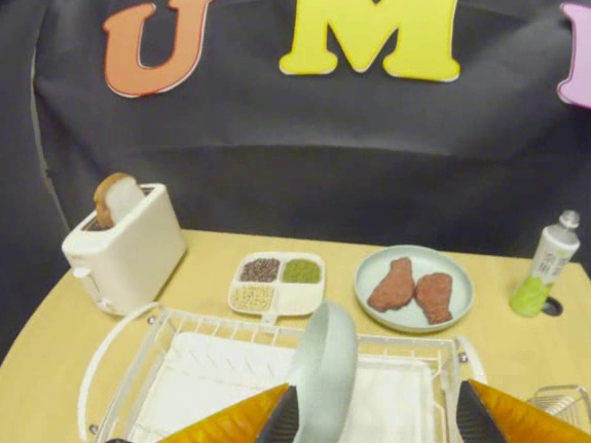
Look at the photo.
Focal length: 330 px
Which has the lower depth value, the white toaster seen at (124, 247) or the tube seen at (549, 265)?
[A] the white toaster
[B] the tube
[B]
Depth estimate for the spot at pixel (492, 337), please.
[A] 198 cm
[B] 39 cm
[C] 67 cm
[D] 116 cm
[B]
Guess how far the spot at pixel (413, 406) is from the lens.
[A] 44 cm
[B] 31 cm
[B]
